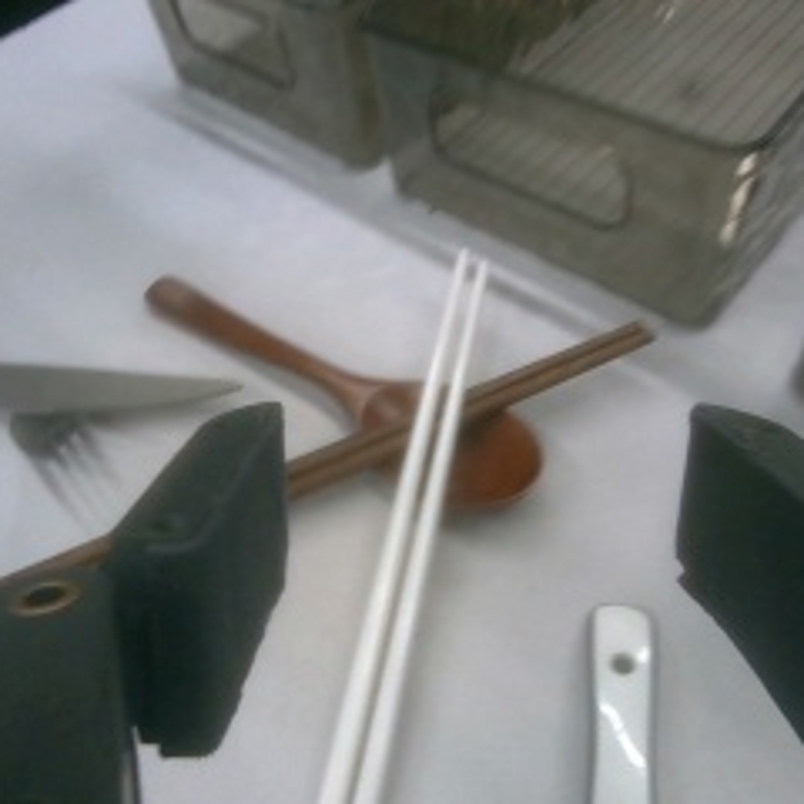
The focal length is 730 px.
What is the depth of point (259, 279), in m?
0.303
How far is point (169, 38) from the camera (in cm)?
37.3
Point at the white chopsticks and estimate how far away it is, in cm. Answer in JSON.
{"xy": [413, 517], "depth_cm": 22.9}
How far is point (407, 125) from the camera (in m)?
0.284
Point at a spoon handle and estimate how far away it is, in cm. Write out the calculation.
Pixel: (621, 705)
Endpoints: (594, 705), (651, 705)
Span in the image = 651 - 594 = 57 px
Actual span ~ 1.4 cm
Depth = focal length * actual span / span in the image = 730 * 1.4 / 57 = 17.9 cm
